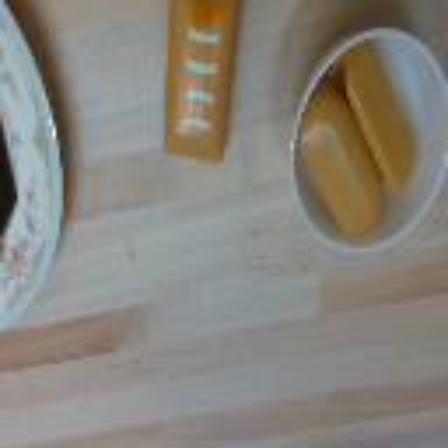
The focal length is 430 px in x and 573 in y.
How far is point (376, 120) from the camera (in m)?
0.301
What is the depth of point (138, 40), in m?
0.314
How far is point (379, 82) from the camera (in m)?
0.300
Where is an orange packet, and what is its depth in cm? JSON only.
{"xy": [201, 78], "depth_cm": 29.9}
